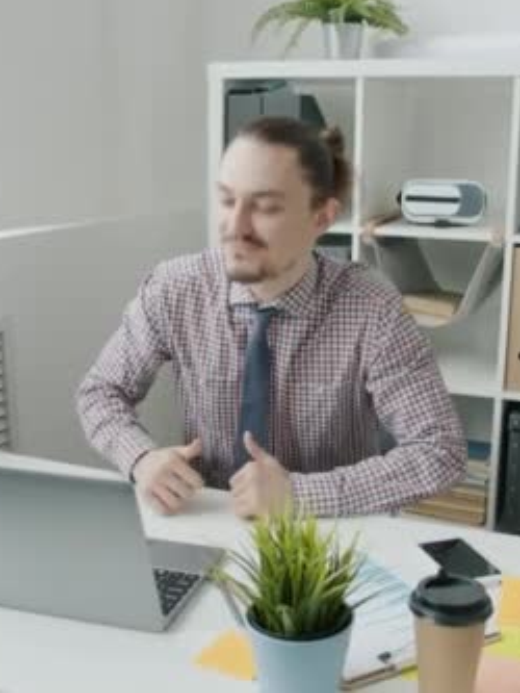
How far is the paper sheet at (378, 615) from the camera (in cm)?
114.8
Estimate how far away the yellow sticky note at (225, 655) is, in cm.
110.1
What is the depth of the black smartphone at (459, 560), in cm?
134.4
